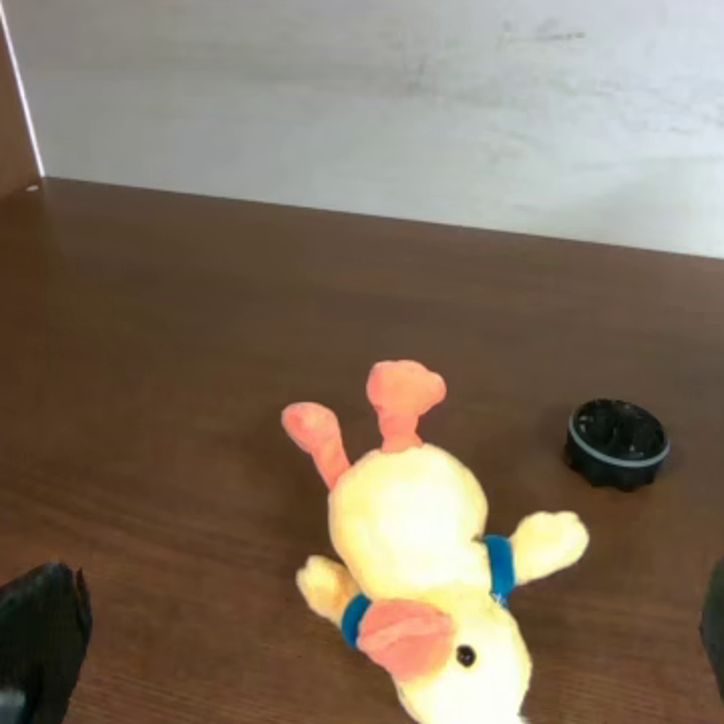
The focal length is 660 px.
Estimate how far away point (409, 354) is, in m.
0.440
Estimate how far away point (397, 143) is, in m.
0.593
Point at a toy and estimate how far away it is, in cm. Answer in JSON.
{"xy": [413, 602], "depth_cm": 22.9}
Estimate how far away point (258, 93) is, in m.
0.598
